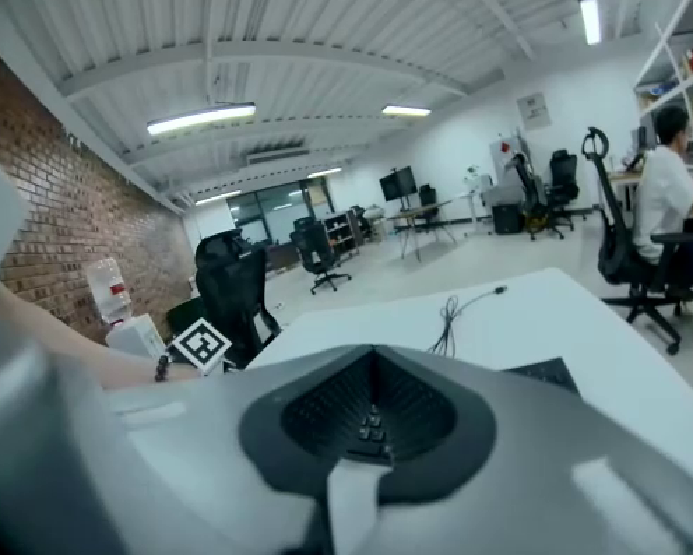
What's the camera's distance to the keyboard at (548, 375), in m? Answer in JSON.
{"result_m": 0.19}
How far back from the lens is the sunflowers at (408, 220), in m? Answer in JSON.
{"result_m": null}
